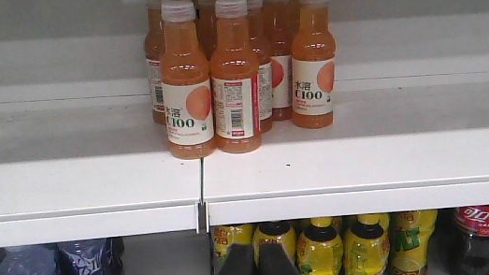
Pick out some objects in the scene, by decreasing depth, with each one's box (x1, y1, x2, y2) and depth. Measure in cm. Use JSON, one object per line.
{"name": "yellow bottle", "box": [211, 224, 253, 275], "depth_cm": 71.1}
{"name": "yellow bottle", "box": [343, 212, 391, 260], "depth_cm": 68.4}
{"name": "yellow bottle", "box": [252, 221, 296, 264], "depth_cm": 68.0}
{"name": "orange juice bottle", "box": [161, 1, 216, 159], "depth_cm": 57.6}

